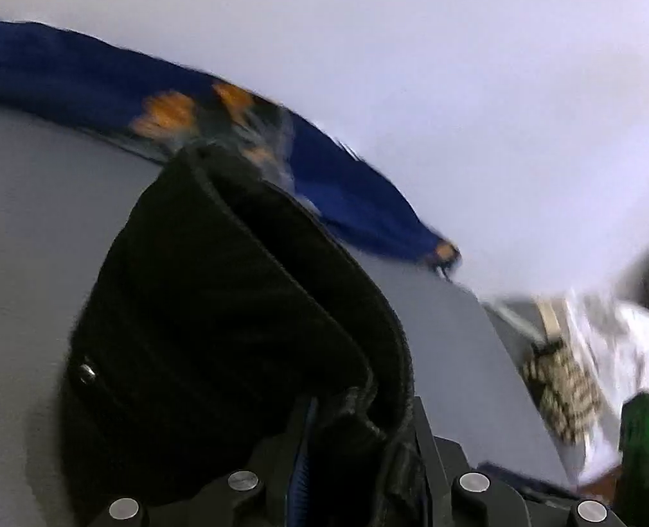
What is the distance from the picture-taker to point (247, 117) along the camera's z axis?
48.4 cm

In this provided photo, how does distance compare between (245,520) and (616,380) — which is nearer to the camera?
(245,520)

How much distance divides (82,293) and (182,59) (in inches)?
14.30

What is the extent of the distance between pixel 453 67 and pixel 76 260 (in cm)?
58.8

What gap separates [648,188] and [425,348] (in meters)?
0.901

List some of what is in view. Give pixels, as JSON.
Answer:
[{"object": "pants", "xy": [225, 318]}]

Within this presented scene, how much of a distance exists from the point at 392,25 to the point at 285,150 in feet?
0.825

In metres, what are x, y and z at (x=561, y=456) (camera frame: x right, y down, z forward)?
(0.569, 0.456, 0.741)

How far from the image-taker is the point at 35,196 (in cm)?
30.9

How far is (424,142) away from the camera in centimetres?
66.4

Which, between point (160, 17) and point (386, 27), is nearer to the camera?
point (160, 17)

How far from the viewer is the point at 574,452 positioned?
0.751 metres

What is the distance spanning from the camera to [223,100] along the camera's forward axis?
1.523 feet

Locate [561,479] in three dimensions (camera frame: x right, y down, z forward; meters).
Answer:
(0.429, 0.386, 0.542)

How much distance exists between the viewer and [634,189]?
0.836 meters

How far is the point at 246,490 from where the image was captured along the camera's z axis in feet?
0.231

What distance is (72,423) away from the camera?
0.689ft

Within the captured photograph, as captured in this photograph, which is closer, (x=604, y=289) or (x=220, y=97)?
(x=220, y=97)
